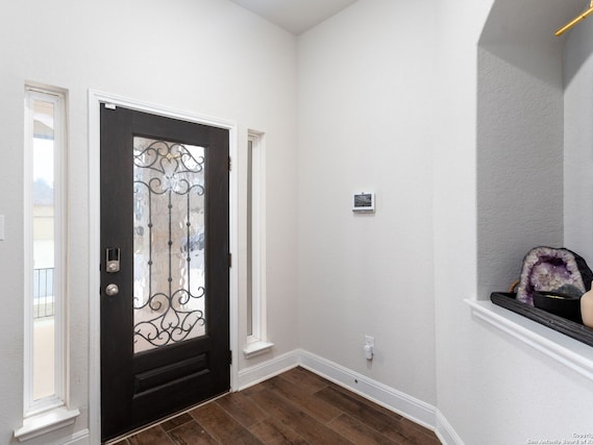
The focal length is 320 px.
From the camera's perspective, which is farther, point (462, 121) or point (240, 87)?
point (240, 87)

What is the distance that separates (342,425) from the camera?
2.04 metres

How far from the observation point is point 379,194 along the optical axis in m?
2.35

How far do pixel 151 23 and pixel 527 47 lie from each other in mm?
2146

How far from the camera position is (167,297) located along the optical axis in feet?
6.94

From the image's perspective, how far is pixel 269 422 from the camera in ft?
6.73

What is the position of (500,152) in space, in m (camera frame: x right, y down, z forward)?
(0.99, -0.34, 1.59)

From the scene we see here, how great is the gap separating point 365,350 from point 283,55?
2546 millimetres

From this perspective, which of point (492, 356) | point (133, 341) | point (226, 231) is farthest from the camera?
point (226, 231)

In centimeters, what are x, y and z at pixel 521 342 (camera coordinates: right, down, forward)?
(89, 48, 131)

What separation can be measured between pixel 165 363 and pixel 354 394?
1395mm

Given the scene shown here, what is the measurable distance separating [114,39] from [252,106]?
40.8 inches

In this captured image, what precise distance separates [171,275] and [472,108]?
2.01m

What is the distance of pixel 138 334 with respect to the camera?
199 cm

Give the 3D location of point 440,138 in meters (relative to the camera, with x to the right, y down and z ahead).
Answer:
(0.87, -0.51, 1.98)

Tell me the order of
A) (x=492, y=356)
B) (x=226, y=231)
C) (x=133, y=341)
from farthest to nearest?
(x=226, y=231), (x=133, y=341), (x=492, y=356)

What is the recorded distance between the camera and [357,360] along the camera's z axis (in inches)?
97.3

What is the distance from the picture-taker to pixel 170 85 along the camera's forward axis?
82.8 inches

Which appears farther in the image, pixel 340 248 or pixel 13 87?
pixel 340 248

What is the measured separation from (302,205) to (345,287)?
2.68 ft

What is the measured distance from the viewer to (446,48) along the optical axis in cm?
189

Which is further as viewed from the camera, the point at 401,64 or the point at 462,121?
the point at 401,64

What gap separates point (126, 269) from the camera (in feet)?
6.29
